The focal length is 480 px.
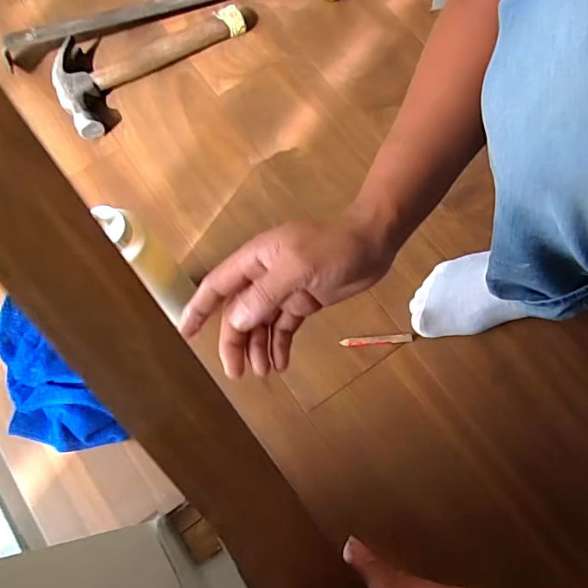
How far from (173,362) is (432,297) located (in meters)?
0.426

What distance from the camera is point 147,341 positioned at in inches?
7.49

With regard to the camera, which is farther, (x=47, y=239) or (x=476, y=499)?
(x=476, y=499)

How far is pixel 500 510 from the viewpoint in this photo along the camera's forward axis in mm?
506

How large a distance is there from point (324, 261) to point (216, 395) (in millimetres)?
153

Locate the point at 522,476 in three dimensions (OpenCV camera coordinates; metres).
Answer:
(0.270, 0.216, 0.518)

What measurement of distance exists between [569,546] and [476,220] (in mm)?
408

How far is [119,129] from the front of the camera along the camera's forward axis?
71.6cm

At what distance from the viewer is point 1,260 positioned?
17.5cm

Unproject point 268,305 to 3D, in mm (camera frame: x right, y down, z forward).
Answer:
(-15, 10, 339)

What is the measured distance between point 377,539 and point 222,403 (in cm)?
39.7

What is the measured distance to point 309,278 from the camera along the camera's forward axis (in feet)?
1.089

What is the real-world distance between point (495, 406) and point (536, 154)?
1.376 feet

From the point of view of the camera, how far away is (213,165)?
689mm

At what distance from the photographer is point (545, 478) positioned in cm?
51.2

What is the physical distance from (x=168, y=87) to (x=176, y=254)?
0.252 meters

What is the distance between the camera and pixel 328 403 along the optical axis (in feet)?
1.846

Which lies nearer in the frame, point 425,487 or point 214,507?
point 214,507

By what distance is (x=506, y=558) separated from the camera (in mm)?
482

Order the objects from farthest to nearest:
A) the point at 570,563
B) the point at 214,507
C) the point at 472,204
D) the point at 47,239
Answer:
1. the point at 472,204
2. the point at 570,563
3. the point at 214,507
4. the point at 47,239

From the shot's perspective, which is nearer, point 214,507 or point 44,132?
point 214,507

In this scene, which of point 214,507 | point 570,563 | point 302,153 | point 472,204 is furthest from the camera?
point 302,153

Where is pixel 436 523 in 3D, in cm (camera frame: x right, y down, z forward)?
(16.4, 26.2, 50.9)
